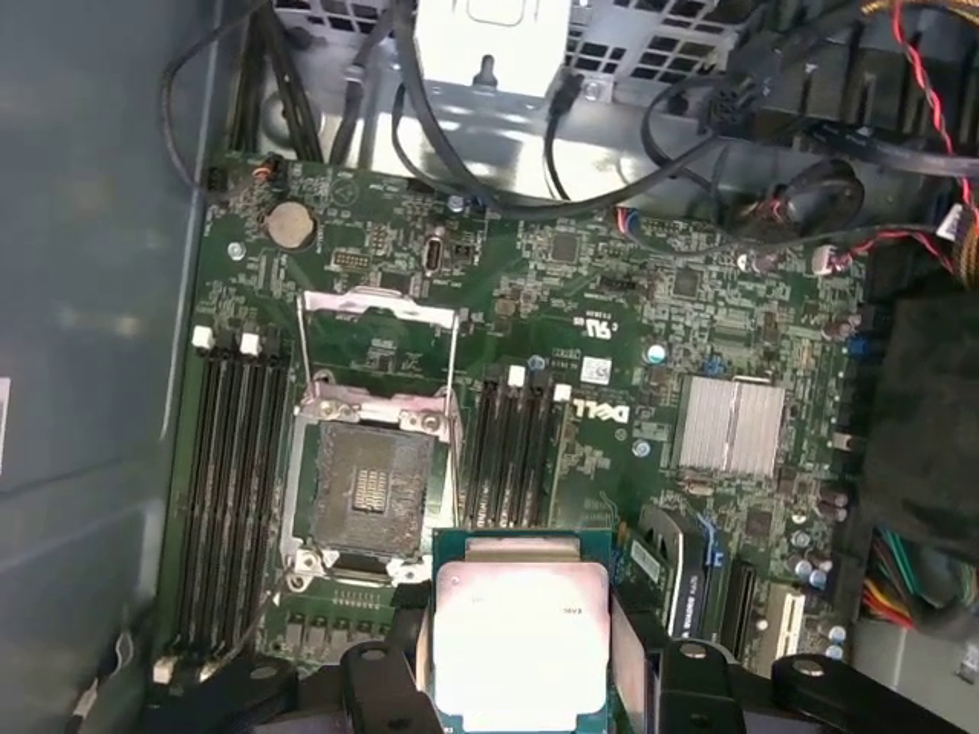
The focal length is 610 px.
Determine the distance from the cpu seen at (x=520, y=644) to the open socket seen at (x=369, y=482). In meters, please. Approx. 0.150 m.
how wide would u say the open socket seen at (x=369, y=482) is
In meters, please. Approx. 0.077 m.
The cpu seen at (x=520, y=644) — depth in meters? Approx. 0.142 m.
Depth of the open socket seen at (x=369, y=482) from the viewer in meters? Approx. 0.277 m.
